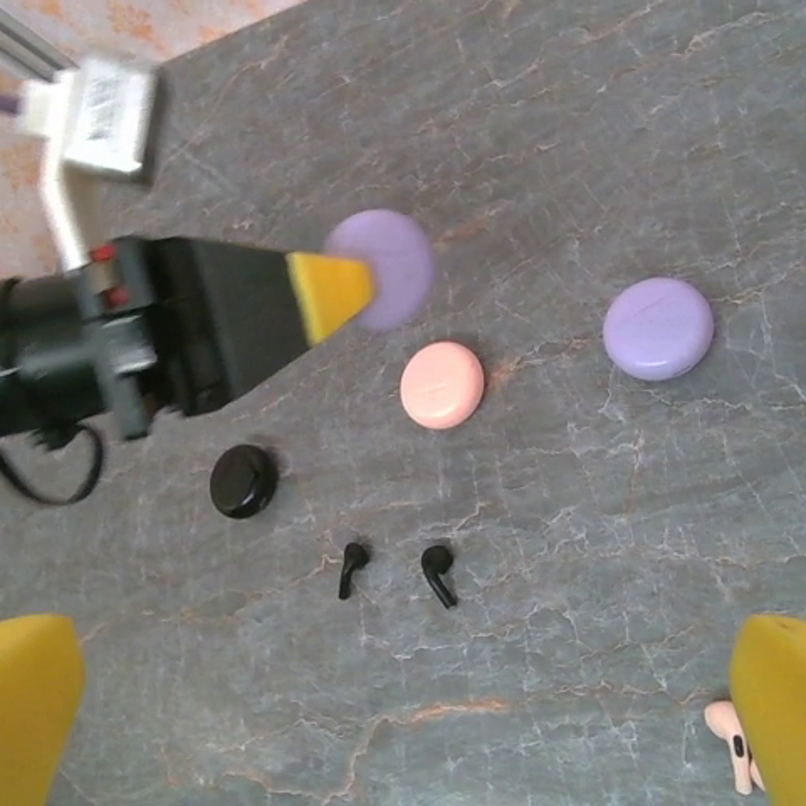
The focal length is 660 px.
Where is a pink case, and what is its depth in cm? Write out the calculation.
Pixel: (442, 385)
Opposite edges: (442, 341), (442, 429)
Apparent span = 429 - 341 = 88 px
Actual span: about 4.9 cm
Distance from the camera = focal length * actual span / apparent span = 660 * 4.9 / 88 = 36.8 cm
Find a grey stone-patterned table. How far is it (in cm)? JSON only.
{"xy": [800, 151], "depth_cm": 30.7}
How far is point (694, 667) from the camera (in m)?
0.273
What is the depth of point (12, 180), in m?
0.740
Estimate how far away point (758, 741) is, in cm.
8.8
